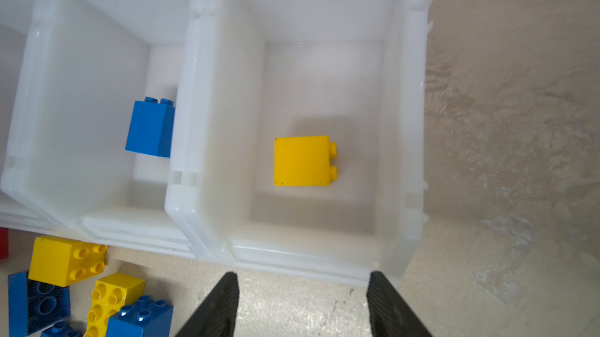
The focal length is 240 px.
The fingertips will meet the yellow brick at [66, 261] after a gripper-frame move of 8 inches to the left, 3 inches down and 3 inches forward.
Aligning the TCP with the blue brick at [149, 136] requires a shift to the left.
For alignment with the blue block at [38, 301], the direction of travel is left.
